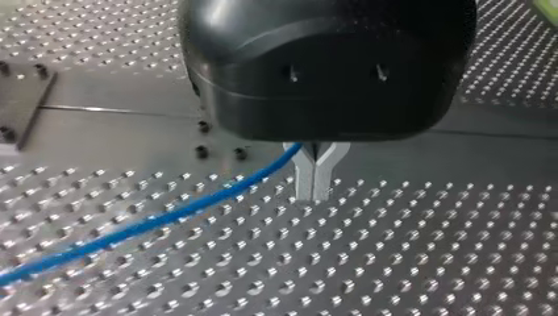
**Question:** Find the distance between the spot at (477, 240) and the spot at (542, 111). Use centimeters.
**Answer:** 23.4

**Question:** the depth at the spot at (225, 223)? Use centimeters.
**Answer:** 27.9

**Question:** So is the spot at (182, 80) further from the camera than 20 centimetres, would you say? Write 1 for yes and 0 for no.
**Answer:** 1

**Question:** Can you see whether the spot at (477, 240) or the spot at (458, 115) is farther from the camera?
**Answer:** spot at (458, 115)

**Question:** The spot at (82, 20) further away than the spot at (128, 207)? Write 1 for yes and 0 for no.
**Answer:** 1

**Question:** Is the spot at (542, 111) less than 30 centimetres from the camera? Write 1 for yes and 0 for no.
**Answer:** 0

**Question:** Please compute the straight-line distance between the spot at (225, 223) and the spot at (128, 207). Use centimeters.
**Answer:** 6.7

